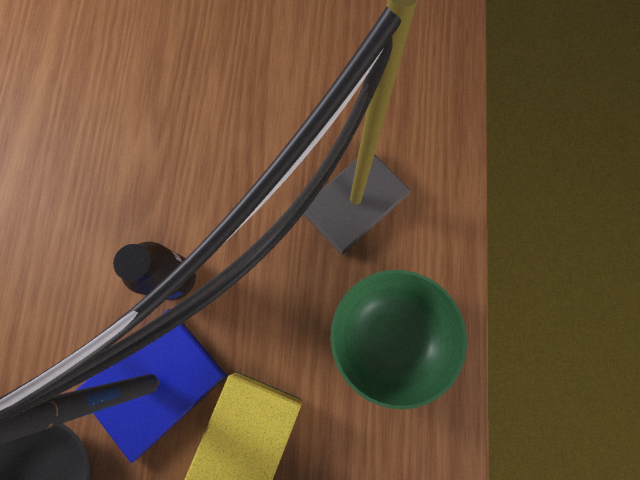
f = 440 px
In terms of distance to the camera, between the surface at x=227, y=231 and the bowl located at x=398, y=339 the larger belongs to the bowl located at x=398, y=339.
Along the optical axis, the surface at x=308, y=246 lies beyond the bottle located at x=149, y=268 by 10.3 centimeters.
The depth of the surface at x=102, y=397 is 31.2 centimeters.
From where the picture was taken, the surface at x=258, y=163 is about 48.0 centimeters away.
